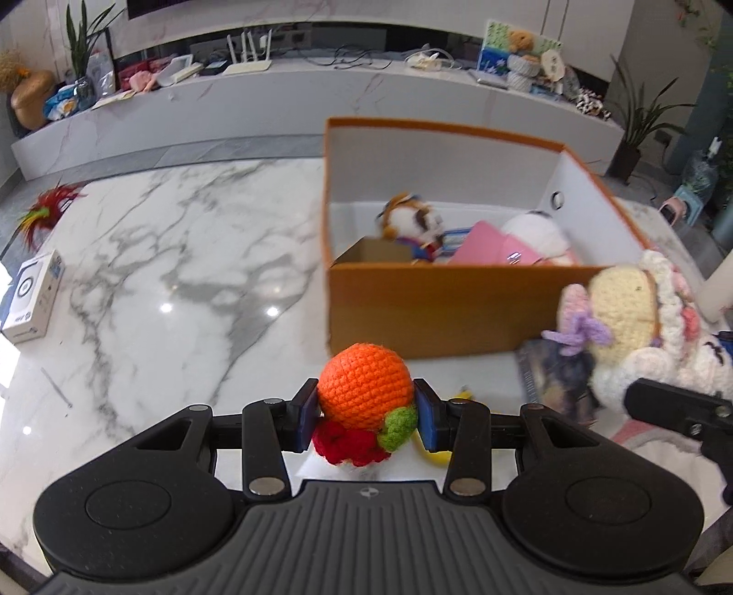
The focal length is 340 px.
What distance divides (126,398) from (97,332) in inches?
3.69

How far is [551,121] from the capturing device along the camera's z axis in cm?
122.7

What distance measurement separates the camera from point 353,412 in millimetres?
125

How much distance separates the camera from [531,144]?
34.3 cm

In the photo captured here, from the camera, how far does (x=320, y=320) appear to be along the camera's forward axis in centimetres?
30.7

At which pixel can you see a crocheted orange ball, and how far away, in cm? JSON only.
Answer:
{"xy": [365, 388], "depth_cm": 12.5}

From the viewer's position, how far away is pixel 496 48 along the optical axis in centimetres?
115.1

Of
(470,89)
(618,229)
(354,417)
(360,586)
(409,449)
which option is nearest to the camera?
(360,586)

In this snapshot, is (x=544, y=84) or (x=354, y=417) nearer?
(x=354, y=417)

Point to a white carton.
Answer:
(32, 298)

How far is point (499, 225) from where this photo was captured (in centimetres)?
40.4

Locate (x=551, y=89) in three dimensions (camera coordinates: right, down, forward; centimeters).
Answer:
(85.4, -101.2, 118.9)

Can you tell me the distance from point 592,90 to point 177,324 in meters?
2.044

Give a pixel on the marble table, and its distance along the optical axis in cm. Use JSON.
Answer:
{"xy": [174, 274], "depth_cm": 32.7}

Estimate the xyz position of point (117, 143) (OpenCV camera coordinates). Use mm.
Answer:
(-1230, -799, 1200)

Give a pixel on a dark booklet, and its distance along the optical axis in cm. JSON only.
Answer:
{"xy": [555, 371], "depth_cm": 26.2}

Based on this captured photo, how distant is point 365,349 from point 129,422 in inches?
9.46

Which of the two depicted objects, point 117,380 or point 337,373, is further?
point 117,380

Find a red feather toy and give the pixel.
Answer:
(46, 212)

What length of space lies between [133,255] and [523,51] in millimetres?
1628

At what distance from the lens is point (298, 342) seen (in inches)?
11.48

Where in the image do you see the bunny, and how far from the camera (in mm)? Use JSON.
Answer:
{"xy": [642, 320], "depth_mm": 117}

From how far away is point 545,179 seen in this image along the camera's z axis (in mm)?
385
